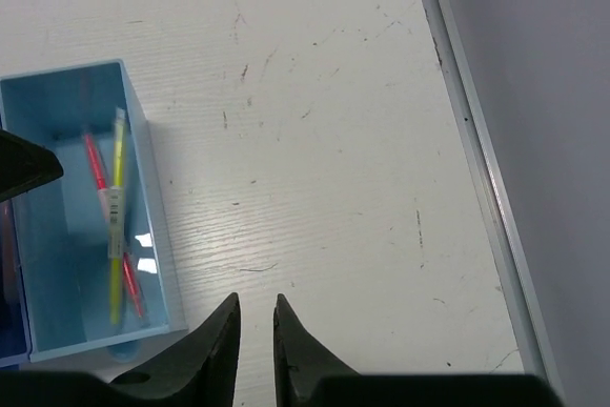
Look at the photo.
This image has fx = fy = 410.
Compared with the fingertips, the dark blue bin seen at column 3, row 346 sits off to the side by 0.178 m to the left.
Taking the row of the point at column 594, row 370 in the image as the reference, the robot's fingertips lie above it.
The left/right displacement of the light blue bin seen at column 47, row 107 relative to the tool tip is 0.145 m to the left.
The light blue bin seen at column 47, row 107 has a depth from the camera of 0.270 m.
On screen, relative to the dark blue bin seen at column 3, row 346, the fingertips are higher.
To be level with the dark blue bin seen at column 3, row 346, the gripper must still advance 0.046 m.
